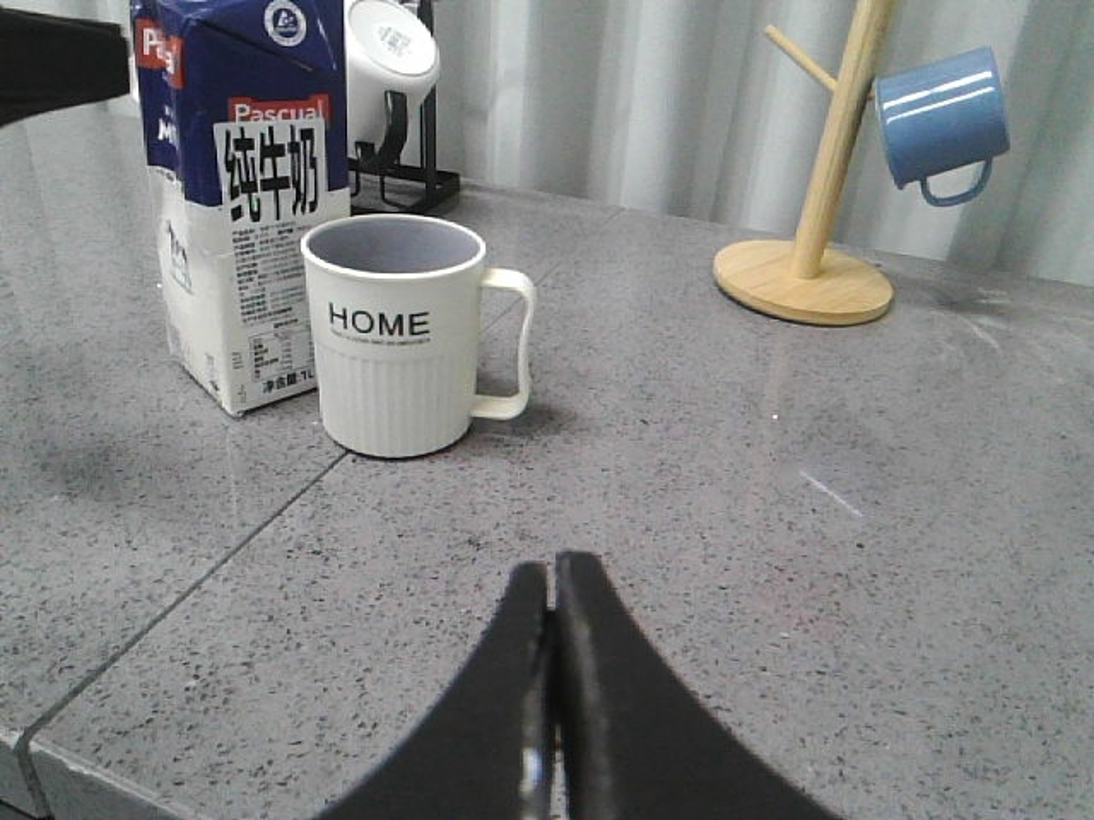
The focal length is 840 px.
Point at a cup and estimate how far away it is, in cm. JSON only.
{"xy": [397, 281], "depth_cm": 35.1}
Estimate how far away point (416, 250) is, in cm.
41.3
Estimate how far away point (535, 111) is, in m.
0.792
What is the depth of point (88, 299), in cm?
52.9
